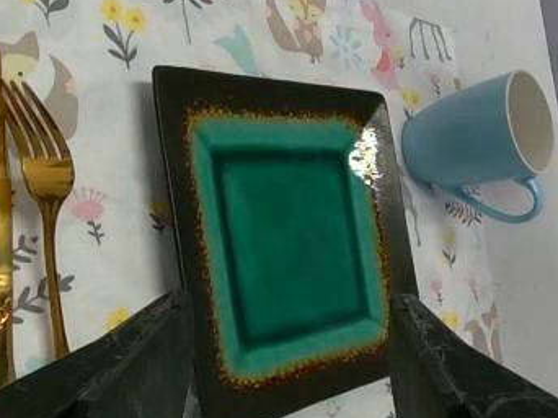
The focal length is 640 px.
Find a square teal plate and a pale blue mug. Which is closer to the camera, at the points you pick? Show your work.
Square teal plate: pixel (284, 245), depth ≈ 41.6 cm
Pale blue mug: pixel (472, 139), depth ≈ 49.2 cm
Comparison: 41.6 < 49.2
Closer: square teal plate
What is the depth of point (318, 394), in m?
0.41
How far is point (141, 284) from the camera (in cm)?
34.7
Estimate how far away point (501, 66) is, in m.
0.71
